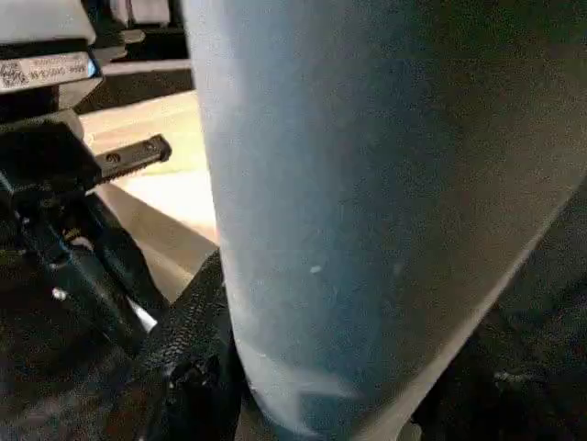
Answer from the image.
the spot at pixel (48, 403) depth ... 0.15 m
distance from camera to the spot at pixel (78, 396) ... 0.15 m
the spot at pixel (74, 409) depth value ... 0.15 m
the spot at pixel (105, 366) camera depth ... 0.17 m
